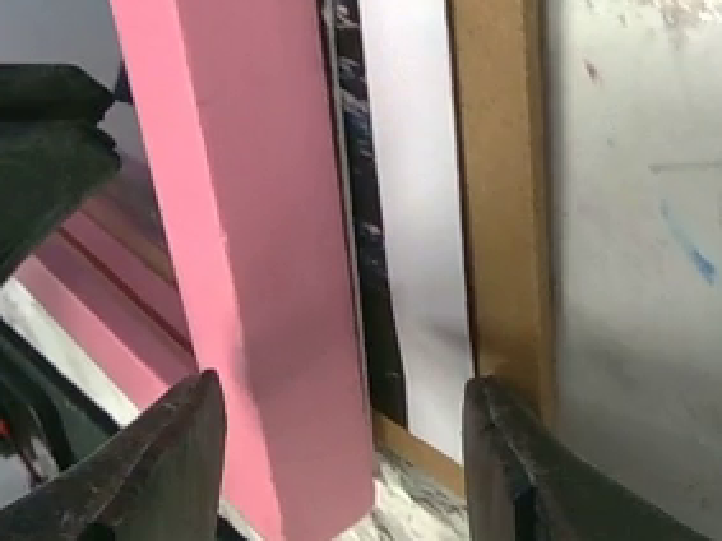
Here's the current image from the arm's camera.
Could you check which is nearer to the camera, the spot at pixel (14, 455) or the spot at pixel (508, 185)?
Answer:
spot at pixel (508, 185)
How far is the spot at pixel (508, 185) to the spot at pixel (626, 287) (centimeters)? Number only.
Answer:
1.9
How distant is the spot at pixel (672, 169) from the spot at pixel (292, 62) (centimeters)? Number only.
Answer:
5.3
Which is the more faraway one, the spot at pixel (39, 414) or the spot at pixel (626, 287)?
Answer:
spot at pixel (39, 414)
